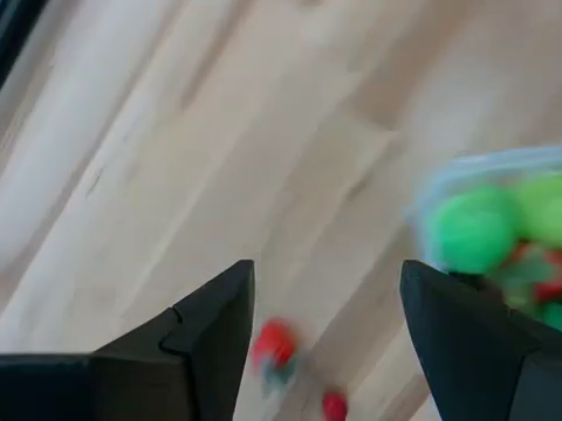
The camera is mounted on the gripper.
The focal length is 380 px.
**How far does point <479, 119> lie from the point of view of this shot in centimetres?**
25.4 cm

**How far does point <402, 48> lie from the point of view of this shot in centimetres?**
26.2 cm

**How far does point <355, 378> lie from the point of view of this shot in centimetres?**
27.8 cm

